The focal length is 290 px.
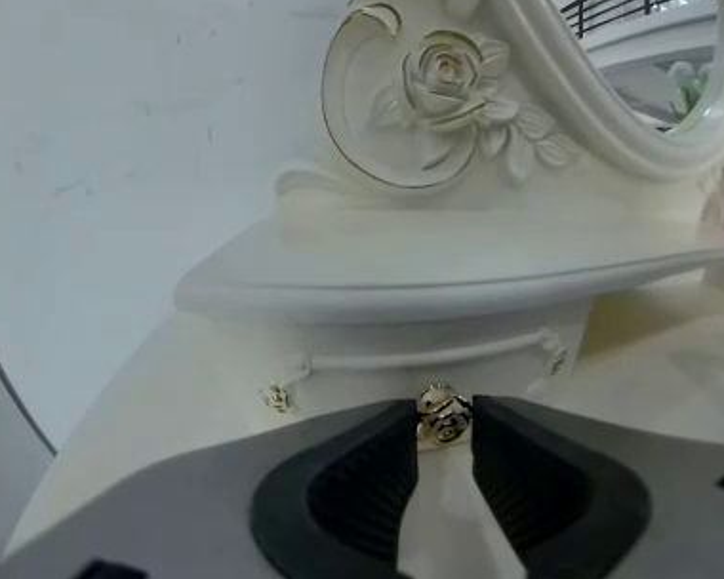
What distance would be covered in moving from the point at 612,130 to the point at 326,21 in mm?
270

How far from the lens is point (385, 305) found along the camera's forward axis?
98 mm

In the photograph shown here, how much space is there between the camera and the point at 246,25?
19.1cm

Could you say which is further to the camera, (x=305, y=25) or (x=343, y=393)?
(x=305, y=25)

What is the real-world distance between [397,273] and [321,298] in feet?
0.09

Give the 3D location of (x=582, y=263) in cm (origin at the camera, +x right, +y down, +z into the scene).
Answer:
(9.4, -0.9, 9.9)

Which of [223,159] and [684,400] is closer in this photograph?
[684,400]

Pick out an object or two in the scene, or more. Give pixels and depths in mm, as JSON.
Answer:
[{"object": "drawer", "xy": [368, 378], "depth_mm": 121}, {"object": "raised shelf", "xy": [454, 275], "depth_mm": 97}]

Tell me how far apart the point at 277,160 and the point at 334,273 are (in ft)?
0.57

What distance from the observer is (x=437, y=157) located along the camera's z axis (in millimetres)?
192

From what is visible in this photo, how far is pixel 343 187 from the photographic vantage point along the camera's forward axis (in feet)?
0.67

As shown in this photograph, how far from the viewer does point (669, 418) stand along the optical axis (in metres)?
0.11

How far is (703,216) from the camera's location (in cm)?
20.4

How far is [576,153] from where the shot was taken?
0.19 metres

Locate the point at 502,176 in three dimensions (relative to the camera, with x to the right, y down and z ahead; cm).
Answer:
(11.1, -9.2, 20.1)

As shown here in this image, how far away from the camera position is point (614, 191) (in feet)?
0.66

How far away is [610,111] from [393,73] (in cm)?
19.0
